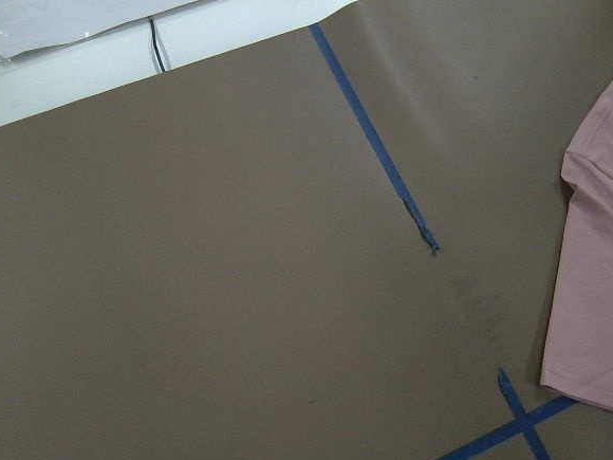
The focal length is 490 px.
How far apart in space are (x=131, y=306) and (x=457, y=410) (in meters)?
0.266

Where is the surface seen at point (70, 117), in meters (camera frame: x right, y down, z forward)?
(-0.211, -0.100, 0.443)

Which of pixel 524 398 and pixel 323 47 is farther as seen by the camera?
pixel 323 47

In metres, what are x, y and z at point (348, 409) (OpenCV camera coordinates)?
(0.032, 0.136, 0.370)

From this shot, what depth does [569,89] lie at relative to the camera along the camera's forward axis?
0.475 m

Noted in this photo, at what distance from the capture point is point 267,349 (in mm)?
383

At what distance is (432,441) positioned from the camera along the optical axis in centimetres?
36.5

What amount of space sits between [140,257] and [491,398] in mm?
301

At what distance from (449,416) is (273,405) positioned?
13.5 centimetres

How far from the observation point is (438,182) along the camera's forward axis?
1.431ft

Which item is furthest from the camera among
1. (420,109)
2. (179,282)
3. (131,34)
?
(131,34)

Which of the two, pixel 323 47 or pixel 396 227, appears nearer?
pixel 396 227

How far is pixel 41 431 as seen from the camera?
357mm

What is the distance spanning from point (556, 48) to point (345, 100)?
0.223 meters

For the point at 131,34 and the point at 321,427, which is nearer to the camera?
the point at 321,427

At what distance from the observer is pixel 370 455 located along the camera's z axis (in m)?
0.360

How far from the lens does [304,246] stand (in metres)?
0.412

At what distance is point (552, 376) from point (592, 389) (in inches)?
1.30

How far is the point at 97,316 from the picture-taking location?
0.386 meters

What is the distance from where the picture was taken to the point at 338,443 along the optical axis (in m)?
0.362

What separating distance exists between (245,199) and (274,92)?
11.0 centimetres

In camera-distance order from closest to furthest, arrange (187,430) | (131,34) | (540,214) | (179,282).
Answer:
(187,430), (179,282), (540,214), (131,34)

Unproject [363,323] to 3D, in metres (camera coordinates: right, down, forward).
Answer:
(0.045, 0.075, 0.392)
